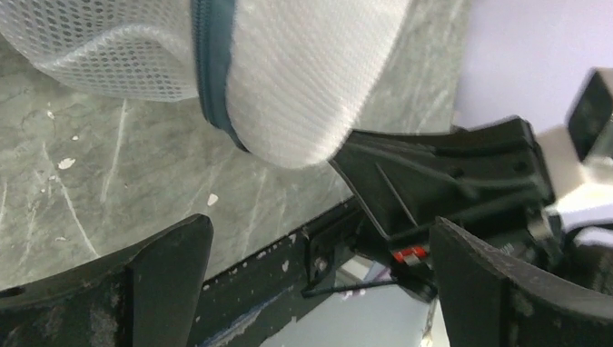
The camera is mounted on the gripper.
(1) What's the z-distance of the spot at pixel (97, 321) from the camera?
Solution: About 81 millimeters from the camera.
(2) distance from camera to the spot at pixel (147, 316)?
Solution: Estimated at 102 millimeters.
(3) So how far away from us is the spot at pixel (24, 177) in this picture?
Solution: It's 217 millimeters away.
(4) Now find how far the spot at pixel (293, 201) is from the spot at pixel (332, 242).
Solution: About 87 millimeters.
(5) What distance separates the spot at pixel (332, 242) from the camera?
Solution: About 442 millimeters.
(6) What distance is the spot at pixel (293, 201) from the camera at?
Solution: The spot at pixel (293, 201) sits about 385 millimeters away.
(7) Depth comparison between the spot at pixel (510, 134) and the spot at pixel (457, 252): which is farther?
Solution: The spot at pixel (510, 134) is further.
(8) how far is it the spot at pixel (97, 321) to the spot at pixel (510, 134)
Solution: It comes to 217 millimeters.
